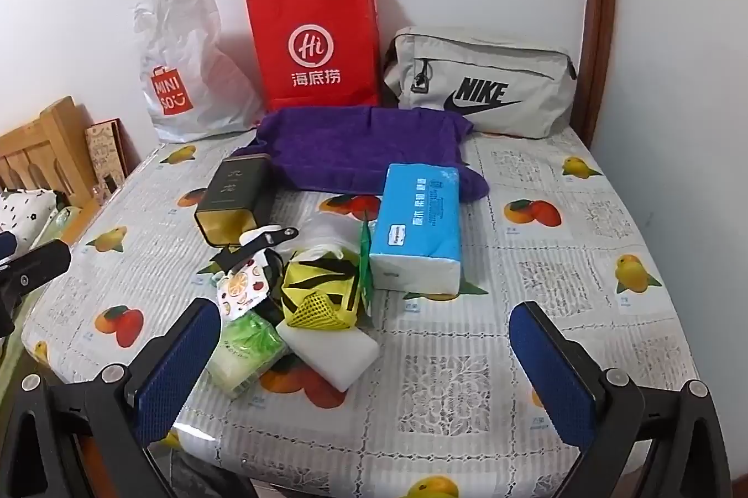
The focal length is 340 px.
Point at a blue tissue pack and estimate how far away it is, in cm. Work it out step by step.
Pixel: (414, 246)
Opposite edges: (375, 227), (459, 229)
Size in the image = √((459 - 375)² + (229 - 227)²) = 84 px
Real size ≈ 8.4 cm
Distance from the camera = focal length · real size / size in the image = 340 · 8.4 / 84 = 34.0 cm
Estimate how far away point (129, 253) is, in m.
0.41
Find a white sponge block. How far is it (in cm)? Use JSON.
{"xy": [338, 355], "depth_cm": 26.4}
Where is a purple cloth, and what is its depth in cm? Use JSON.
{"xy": [344, 151], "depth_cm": 55.8}
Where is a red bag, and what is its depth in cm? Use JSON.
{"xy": [317, 34], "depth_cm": 56.1}
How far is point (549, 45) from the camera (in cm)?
51.5
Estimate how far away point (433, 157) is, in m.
0.52
